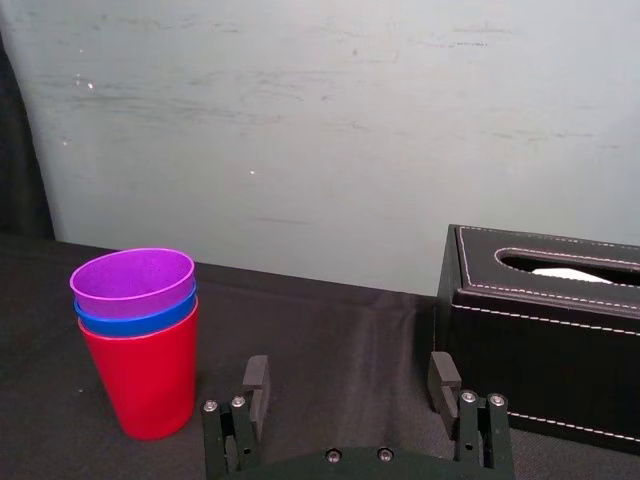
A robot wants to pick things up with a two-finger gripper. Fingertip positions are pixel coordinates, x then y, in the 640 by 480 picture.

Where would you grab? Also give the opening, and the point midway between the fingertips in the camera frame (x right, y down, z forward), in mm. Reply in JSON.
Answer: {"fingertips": [[57, 332], [215, 301]], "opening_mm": 85, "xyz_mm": [-106, 41, 229]}

